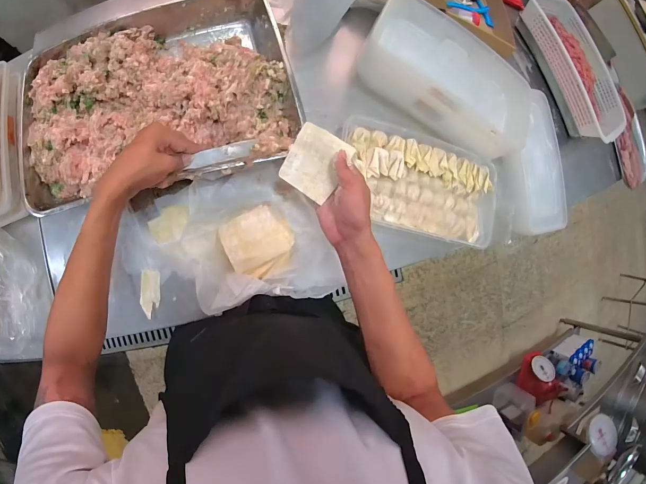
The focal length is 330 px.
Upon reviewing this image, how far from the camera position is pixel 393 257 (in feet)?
1.960

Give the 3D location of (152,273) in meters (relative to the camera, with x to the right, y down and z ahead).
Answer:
(-0.274, 0.052, 0.474)

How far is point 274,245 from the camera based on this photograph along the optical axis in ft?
1.579

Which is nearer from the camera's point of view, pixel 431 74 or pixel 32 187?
pixel 32 187

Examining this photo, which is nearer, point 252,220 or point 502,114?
point 252,220

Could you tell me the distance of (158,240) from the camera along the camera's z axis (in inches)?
18.40

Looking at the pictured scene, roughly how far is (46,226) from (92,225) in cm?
29.9

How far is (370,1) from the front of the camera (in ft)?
1.664

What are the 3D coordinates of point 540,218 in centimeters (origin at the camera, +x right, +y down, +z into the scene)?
(49.4, -4.7, 61.1)

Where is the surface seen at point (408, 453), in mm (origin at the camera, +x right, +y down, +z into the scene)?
(73, 155, 201)

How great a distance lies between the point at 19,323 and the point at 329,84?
0.718 meters

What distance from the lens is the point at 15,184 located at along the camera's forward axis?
1.217 feet

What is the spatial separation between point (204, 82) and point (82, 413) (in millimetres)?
459

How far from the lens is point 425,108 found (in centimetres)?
51.0

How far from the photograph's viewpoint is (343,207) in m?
0.383

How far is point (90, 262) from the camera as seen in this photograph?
0.933 ft

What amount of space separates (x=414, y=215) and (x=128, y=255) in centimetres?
48.7

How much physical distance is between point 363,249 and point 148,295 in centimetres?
35.3

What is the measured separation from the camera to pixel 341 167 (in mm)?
389

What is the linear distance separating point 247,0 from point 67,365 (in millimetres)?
605
